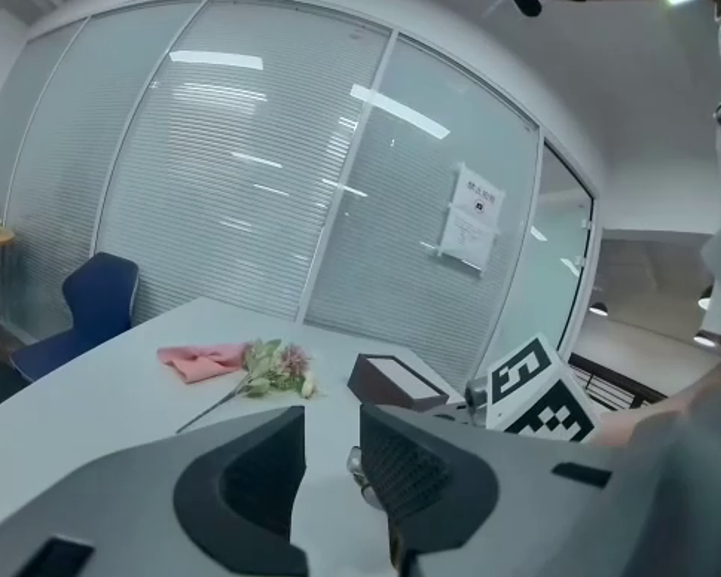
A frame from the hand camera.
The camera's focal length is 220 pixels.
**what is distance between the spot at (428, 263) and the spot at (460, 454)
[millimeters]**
1076 mm.

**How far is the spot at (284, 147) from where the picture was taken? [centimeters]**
84.2 cm.

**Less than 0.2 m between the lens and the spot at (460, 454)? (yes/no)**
Yes.

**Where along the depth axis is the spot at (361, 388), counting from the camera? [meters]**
0.510 m.

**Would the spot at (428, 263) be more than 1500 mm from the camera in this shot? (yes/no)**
No.

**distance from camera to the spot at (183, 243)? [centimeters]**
78.7 cm.

